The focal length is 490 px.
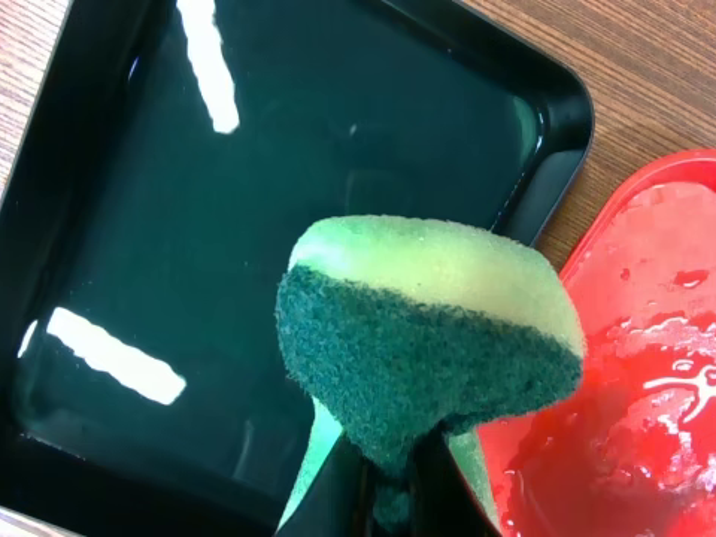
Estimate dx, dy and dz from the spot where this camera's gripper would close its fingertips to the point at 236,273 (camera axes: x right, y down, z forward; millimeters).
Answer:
(-63, -32, 136)

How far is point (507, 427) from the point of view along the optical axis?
24.8cm

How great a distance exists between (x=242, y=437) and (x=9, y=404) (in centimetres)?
11.1

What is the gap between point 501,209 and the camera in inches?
8.71

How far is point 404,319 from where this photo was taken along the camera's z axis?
0.075 metres

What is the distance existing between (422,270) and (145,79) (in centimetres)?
18.6

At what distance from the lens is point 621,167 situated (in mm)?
219

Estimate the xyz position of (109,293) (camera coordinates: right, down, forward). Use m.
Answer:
(-0.116, 0.012, 0.234)

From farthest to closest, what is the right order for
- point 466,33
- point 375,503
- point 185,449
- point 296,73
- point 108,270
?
point 185,449 > point 108,270 > point 296,73 > point 466,33 > point 375,503

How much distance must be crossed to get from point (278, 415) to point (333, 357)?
0.184m

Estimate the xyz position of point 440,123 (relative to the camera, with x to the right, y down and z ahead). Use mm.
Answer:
(37, -65, 213)

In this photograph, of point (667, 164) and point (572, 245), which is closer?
point (667, 164)

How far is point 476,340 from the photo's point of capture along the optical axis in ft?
0.245

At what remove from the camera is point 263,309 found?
0.235 metres

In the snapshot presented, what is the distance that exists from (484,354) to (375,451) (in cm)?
2.3

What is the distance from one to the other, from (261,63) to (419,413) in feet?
0.593

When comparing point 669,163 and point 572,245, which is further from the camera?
point 572,245

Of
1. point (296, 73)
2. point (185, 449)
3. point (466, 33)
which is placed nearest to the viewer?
point (466, 33)

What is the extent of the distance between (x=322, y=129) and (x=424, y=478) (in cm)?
17.5

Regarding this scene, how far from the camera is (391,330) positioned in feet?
0.246

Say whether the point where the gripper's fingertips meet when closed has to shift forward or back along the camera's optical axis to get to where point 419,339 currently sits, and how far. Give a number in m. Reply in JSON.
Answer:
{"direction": "back", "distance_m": 0.020}

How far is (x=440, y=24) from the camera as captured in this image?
0.638 ft

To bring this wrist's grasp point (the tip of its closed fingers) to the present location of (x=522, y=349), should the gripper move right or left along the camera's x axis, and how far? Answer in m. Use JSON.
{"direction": "right", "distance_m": 0.020}

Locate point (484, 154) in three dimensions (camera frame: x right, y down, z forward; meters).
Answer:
(0.057, -0.052, 0.216)

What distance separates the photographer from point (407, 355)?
0.246ft

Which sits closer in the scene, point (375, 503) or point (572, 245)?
point (375, 503)

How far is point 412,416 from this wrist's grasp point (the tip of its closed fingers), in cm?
2.2
